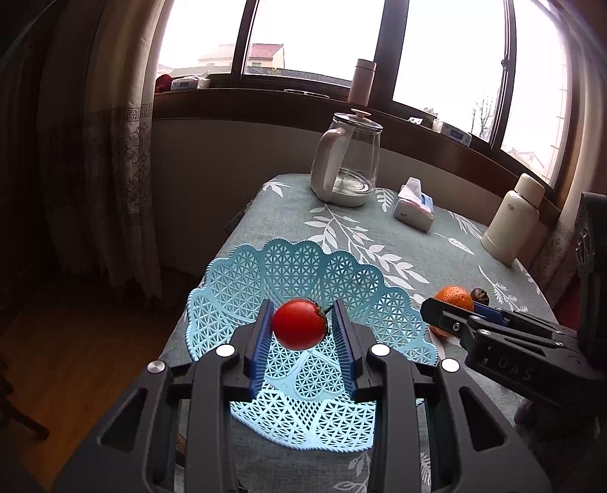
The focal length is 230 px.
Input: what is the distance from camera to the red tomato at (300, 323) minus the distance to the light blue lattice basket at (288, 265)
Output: -154 millimeters
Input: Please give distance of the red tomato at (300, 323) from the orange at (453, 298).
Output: 118 millimeters
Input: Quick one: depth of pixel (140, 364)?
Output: 743 millimeters
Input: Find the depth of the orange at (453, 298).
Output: 143 millimeters
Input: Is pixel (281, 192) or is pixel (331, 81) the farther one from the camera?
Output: Pixel (331, 81)
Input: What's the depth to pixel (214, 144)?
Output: 723 millimeters
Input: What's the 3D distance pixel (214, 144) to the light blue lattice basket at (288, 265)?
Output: 666 millimeters
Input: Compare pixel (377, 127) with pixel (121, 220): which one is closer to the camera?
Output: Pixel (377, 127)
